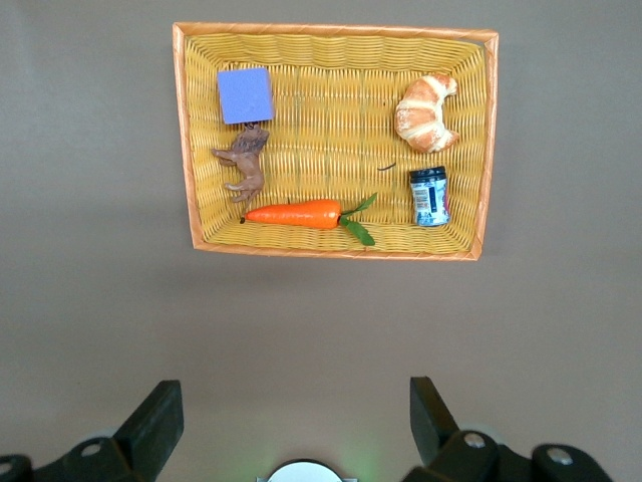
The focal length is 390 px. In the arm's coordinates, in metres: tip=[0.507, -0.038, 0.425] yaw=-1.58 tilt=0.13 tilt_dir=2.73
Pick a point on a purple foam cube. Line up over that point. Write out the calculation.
Purple foam cube: at (244, 89)
Going straight down, the gripper lands at: (326, 220)
Error right in the picture ≈ -0.099 m
Error up in the picture ≈ 0.170 m
Picture right, in the arm's axes = (cos(yaw), sin(yaw)) = (cos(-1.58), sin(-1.58)) = (-0.009, -1.000)
Picture up, in the arm's axes = (-sin(yaw), cos(yaw)) = (1.000, -0.009)
Move = error right × picture right + error up × picture up = -0.099 × (-0.009, -1.000) + 0.170 × (1.000, -0.009) = (0.171, 0.097) m
Goal = tip + move = (0.507, -0.038) + (0.171, 0.097) = (0.678, 0.059) m
Length of the move = √(0.171² + 0.097²) = 0.197 m
Lined up before the move (within 0.02 m)? 0.197 ≥ 0.02, so no
